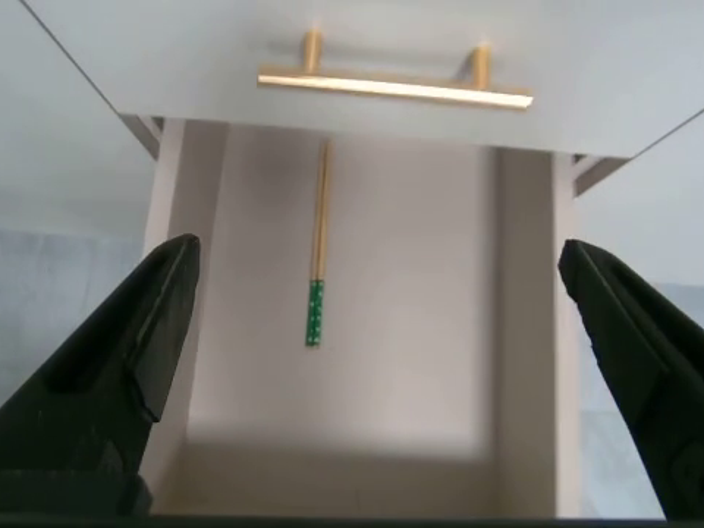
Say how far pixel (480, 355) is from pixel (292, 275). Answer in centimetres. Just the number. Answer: 21.0
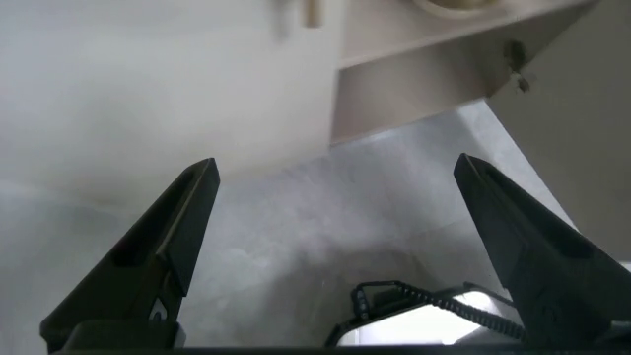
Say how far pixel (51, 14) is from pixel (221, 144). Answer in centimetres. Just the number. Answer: 23.5
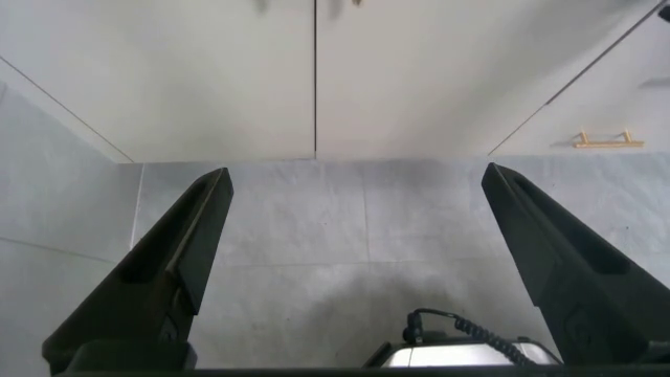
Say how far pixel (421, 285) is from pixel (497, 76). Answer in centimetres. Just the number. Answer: 49.1
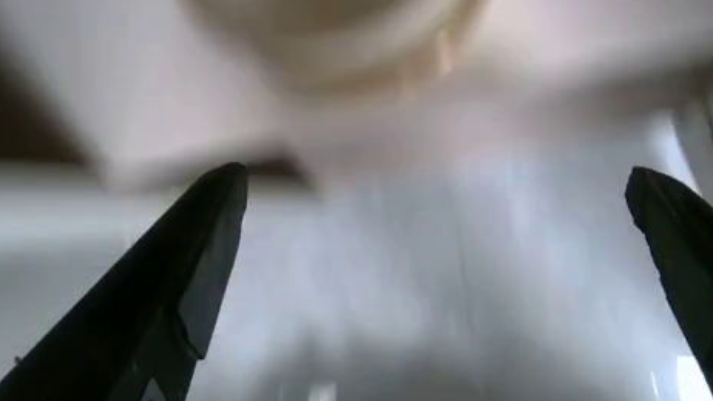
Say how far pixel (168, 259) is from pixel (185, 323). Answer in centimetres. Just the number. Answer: 1.2
